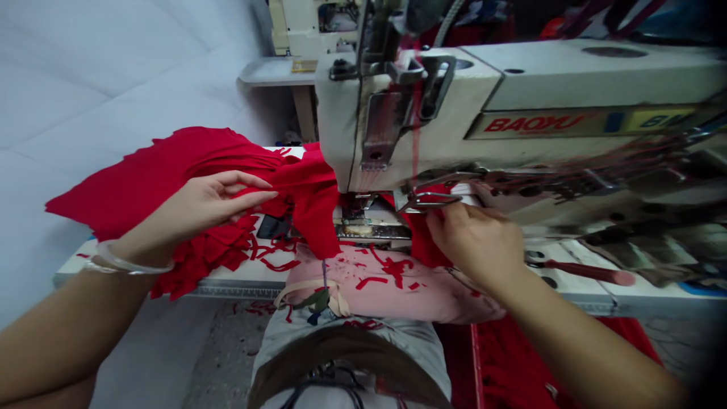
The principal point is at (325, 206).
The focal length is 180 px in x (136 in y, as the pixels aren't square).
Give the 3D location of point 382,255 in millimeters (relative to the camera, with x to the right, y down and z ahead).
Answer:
(100, 115, 312)

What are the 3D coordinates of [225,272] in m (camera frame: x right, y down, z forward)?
(-0.181, 0.160, 0.320)

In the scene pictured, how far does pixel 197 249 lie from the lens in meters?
0.30

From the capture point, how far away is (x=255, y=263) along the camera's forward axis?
0.33 meters

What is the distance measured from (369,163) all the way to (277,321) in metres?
0.49

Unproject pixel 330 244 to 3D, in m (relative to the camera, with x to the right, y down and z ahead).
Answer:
(0.007, 0.073, 0.255)

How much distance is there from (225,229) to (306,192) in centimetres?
17.2

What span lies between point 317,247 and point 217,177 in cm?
17.3

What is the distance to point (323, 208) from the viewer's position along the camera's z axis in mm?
256

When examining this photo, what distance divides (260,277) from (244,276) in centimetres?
2.9

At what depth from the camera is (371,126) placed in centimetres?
10.3

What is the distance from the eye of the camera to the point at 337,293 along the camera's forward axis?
11.17 inches

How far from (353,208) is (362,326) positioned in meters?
0.39

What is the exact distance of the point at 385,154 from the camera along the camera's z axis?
12.2 cm

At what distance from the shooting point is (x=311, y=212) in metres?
0.26

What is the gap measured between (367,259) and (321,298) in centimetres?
11.1

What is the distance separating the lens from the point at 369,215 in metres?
0.27

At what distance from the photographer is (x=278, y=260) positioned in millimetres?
326
